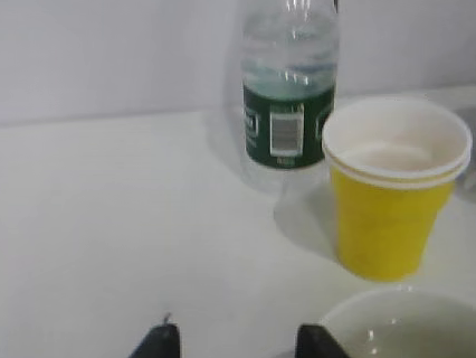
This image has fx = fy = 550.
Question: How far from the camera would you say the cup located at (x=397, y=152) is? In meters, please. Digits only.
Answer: 0.307

